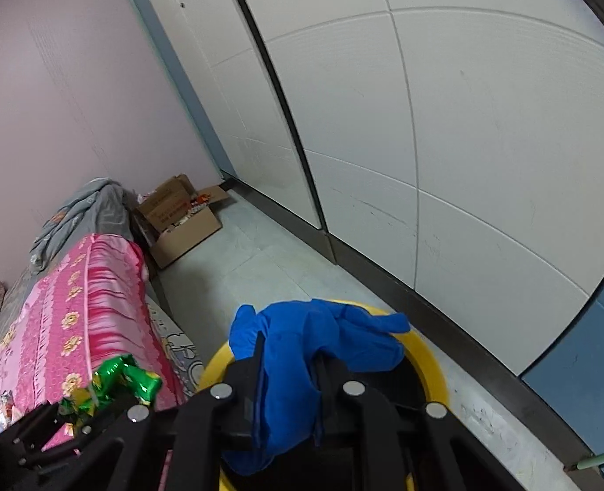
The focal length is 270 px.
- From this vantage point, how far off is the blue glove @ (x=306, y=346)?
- Somewhere near 0.100 m.
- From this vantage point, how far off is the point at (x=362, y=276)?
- Somewhere near 0.920 m.
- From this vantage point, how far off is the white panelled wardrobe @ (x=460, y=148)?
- Somewhere near 0.325 m.
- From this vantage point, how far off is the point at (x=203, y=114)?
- Somewhere near 1.244 m.
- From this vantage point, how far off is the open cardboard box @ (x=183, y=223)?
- Somewhere near 1.421 m.
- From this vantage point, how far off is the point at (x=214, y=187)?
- Somewhere near 1.740 m.
